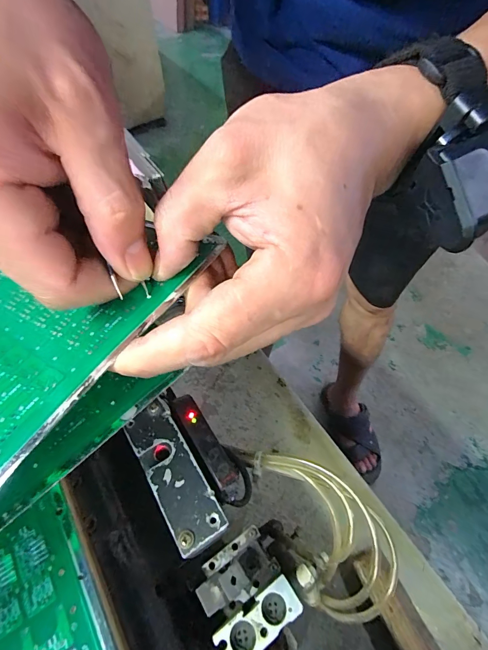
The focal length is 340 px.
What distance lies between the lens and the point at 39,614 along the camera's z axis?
13.5 centimetres

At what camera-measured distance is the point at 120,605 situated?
0.150m

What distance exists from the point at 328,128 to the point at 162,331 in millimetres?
94

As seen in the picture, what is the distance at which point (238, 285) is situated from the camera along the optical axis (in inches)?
4.67

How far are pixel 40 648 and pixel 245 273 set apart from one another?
0.525 ft

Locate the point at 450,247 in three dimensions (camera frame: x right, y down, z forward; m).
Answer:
(0.085, -0.032, 0.141)

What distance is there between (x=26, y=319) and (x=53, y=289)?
0.151ft

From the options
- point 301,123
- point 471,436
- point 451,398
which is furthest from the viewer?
point 451,398

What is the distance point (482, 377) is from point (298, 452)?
1.144m

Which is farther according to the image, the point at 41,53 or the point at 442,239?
the point at 442,239

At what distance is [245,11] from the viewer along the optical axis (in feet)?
1.210

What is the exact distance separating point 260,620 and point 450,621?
0.222m

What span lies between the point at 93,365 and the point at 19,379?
3.1cm

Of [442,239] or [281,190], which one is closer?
[281,190]

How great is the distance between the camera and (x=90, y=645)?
13.0 cm

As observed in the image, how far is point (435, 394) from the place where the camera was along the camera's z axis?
1.203m

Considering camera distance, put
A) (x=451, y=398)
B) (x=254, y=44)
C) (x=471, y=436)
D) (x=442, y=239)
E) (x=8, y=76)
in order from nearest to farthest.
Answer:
(x=8, y=76) → (x=442, y=239) → (x=254, y=44) → (x=471, y=436) → (x=451, y=398)

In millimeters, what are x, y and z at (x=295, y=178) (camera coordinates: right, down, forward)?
(18, -51, 119)

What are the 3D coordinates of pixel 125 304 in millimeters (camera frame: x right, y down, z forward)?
(-53, -9, 153)

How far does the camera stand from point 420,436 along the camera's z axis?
1.081 metres

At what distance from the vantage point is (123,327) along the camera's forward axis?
142mm

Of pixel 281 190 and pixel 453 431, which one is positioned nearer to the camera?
pixel 281 190

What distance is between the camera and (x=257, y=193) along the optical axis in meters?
0.125
